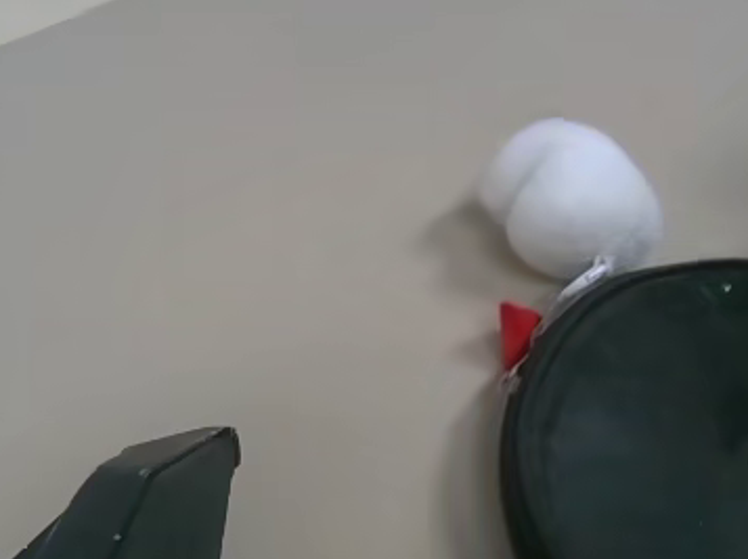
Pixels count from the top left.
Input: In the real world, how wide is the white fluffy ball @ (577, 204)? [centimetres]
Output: 6.0
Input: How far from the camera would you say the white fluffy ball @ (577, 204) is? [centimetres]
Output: 26.7
